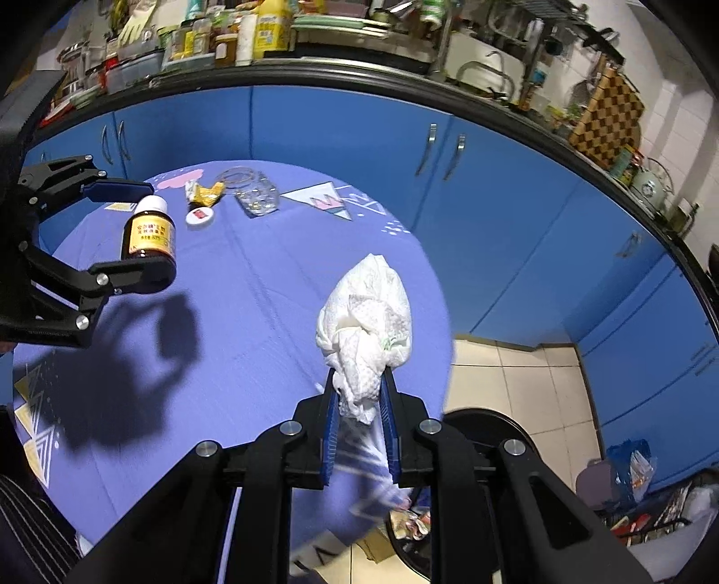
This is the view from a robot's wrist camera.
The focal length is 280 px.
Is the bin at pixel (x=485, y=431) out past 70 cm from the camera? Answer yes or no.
no

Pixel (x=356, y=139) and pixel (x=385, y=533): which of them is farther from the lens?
pixel (x=356, y=139)

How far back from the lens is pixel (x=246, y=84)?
approximately 35.2 cm

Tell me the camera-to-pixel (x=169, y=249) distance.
approximately 14.8 cm

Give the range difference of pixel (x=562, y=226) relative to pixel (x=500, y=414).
approximately 28.1 cm

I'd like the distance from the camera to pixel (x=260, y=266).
approximately 28.2 cm

